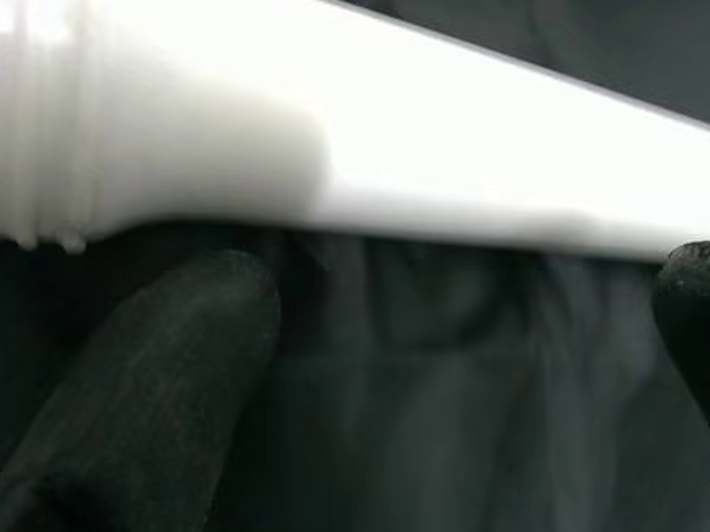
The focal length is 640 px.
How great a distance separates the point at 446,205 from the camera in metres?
0.104

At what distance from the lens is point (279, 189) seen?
9.0cm

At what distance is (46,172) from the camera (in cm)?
7.4

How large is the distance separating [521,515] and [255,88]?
0.092m

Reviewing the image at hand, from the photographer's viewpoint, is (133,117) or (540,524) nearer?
(133,117)

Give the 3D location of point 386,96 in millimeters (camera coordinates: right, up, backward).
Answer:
(5, 25, -93)

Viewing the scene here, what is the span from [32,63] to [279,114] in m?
0.029

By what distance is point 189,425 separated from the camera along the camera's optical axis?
0.069 metres

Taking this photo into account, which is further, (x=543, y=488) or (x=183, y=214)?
(x=543, y=488)

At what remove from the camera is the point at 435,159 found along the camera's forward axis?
9.7cm

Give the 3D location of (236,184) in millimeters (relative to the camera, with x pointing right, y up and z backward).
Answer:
(-16, 11, -87)

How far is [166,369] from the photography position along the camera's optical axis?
0.067 meters

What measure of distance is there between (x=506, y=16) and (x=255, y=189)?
91 mm

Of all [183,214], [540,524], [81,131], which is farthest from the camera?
[540,524]

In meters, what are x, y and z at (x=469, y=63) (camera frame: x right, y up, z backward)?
(0.019, 0.033, -0.102)

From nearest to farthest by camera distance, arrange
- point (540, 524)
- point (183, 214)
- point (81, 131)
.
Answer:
point (81, 131), point (183, 214), point (540, 524)

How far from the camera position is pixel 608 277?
0.136 metres

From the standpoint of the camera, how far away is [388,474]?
0.109m

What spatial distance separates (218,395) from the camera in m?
0.075

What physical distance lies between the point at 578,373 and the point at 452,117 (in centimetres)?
6.7

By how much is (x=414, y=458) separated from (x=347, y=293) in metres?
0.032
